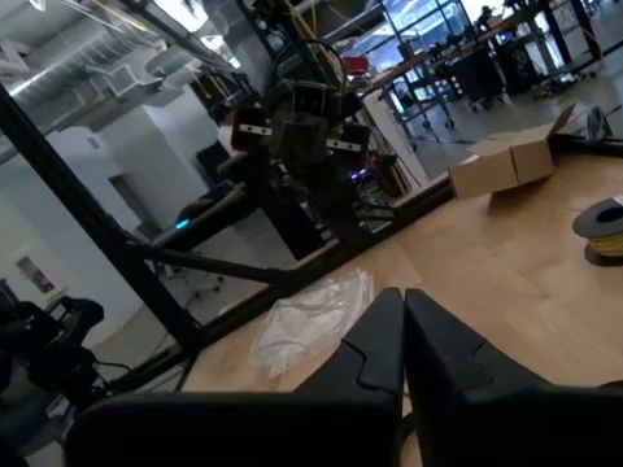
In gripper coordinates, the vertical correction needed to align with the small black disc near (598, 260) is 102 mm down.
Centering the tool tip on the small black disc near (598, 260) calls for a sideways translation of 214 mm to the right.
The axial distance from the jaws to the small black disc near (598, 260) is 258 mm.
